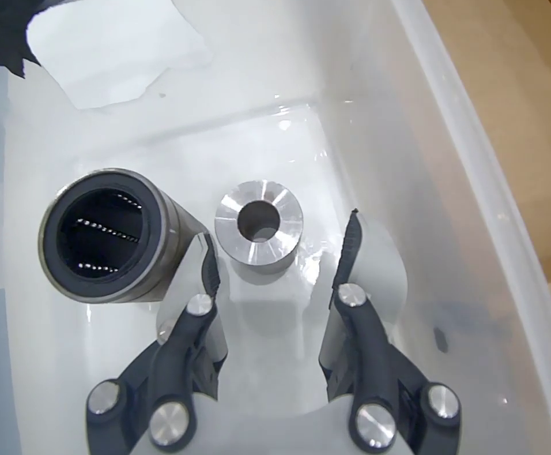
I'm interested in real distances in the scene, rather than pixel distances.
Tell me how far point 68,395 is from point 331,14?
0.25 m

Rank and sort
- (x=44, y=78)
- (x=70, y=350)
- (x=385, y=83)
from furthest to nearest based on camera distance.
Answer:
(x=70, y=350) > (x=44, y=78) > (x=385, y=83)

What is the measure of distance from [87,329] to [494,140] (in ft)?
0.93

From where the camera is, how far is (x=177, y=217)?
11.3cm

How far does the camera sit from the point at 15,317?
0.17 metres

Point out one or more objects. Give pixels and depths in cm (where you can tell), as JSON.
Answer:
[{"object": "clear plastic bin", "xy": [480, 218]}, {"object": "torn white label", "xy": [116, 46], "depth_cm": 12.5}, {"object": "dark linear bearing", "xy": [106, 235], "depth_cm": 12.8}, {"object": "small silver bushing", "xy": [259, 228]}]

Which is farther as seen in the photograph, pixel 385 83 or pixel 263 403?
pixel 263 403

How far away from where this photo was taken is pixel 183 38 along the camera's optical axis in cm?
12.9

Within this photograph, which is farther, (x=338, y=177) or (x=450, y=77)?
(x=338, y=177)

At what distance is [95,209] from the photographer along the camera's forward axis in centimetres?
11.6

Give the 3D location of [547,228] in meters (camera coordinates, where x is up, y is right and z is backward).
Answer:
(0.000, 0.167, -0.154)

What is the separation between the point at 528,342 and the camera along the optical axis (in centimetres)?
6.0

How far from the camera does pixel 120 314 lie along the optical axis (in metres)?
0.17

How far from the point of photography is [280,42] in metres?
0.14

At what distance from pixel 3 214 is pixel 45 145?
0.192 ft

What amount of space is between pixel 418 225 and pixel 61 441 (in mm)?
224

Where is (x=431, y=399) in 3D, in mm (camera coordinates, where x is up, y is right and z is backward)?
(-43, 39, -64)

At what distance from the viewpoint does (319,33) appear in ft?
0.46
